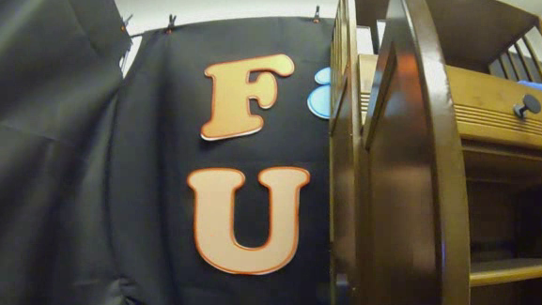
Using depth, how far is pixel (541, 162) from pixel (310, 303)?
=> That's roughly 625 mm.
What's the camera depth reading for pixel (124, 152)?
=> It's roughly 768 mm from the lens.
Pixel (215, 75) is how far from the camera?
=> 879 mm from the camera.
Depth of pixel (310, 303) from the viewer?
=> 637 mm.
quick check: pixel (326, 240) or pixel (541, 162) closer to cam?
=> Pixel (541, 162), I think.
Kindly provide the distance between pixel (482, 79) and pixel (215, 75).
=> Around 703 mm.
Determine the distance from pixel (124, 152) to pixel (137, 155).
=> About 41 mm.
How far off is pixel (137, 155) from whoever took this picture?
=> I'd estimate 778 mm.
